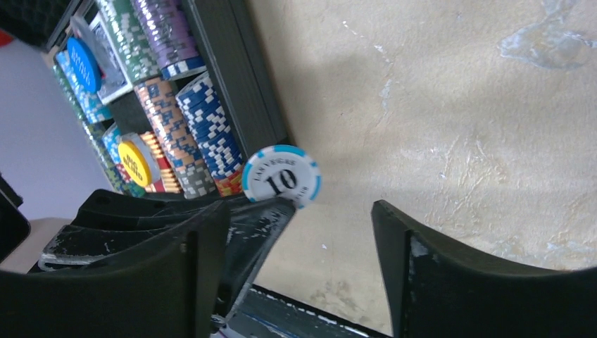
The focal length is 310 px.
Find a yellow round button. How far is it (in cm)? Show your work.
Location: (135, 163)
Endpoints: (122, 141), (148, 184)
Apparent size = √((148 − 122)² + (184 − 141)²) = 50 px
True size ≈ 4.9 cm
Distance from the camera = focal length × true size ÷ apparent size = 310 × 4.9 ÷ 50 = 30.4 cm
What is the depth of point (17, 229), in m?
0.165
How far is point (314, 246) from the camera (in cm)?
31.0
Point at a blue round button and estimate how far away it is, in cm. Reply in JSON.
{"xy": [86, 67], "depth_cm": 27.9}
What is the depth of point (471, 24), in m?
0.152
